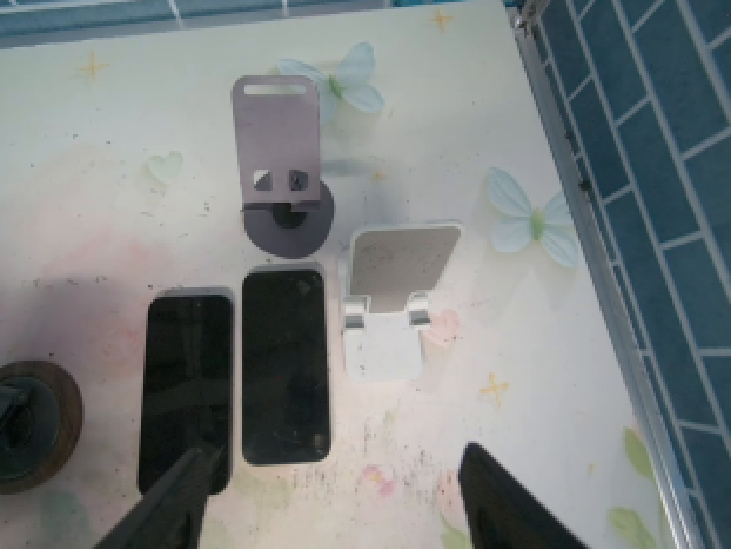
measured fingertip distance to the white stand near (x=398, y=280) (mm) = 140
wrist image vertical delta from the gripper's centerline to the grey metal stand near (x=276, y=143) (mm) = up 68
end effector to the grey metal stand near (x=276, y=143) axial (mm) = 180
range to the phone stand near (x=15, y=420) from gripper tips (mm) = 291
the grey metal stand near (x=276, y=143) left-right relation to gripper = left
